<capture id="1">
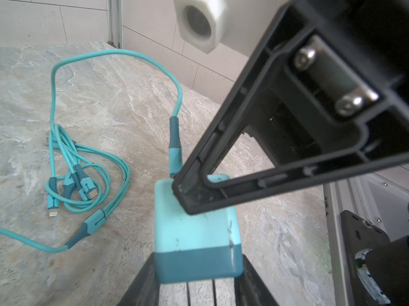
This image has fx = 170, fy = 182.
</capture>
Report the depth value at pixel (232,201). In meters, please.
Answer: 0.066 metres.
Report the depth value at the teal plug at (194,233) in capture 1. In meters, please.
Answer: 0.077 metres.
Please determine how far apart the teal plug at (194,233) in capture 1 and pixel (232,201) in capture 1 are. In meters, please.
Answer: 0.025 metres.
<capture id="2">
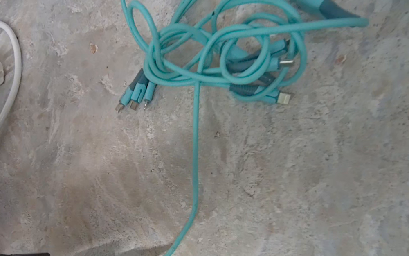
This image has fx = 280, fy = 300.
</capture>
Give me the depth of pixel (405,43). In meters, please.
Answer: 0.191 metres.
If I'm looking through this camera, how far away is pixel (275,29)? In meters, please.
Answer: 0.167 metres.
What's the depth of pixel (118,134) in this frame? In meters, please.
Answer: 0.233 metres.
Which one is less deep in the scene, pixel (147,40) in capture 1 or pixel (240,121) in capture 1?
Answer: Pixel (240,121) in capture 1.
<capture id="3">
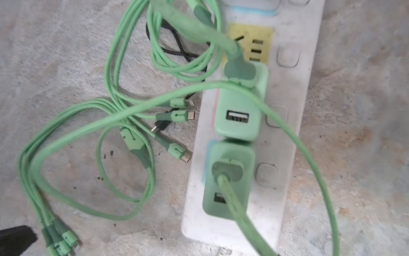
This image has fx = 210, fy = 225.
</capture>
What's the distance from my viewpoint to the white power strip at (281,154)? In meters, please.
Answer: 0.152 metres.
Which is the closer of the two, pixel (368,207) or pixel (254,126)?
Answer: Pixel (254,126).
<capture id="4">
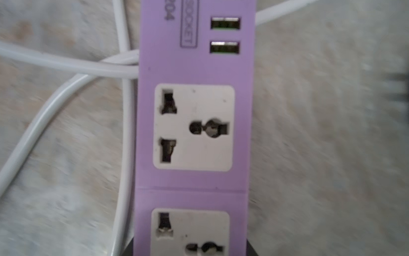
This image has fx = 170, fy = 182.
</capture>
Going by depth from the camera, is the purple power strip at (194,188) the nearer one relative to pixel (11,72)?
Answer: Yes.
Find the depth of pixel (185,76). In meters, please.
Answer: 0.072 metres.
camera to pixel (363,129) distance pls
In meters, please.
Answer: 0.118 metres.
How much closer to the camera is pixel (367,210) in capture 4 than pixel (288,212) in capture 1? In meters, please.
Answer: 0.165 metres.
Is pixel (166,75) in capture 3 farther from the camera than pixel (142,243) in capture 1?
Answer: Yes.
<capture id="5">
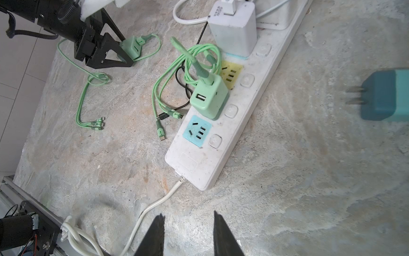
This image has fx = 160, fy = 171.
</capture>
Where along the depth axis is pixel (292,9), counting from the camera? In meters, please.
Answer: 0.195 metres.
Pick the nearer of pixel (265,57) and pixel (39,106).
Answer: Pixel (265,57).
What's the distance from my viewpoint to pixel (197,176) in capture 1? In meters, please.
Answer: 0.071 metres.
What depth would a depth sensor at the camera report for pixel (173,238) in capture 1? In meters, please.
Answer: 0.076 metres.
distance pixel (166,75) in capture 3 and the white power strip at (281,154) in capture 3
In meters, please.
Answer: 0.128 metres.
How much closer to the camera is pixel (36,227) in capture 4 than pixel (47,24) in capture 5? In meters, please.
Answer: 0.144 metres.
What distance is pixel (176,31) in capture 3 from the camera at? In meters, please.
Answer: 0.212 metres.
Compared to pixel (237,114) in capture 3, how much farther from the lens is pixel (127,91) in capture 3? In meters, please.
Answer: 0.104 metres.
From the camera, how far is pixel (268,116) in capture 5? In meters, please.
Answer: 0.225 metres.
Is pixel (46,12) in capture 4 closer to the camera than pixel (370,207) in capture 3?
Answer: Yes.
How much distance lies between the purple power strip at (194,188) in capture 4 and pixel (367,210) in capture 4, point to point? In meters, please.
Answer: 0.116 metres.
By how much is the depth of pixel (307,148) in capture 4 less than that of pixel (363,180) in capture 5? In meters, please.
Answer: 0.065 metres.
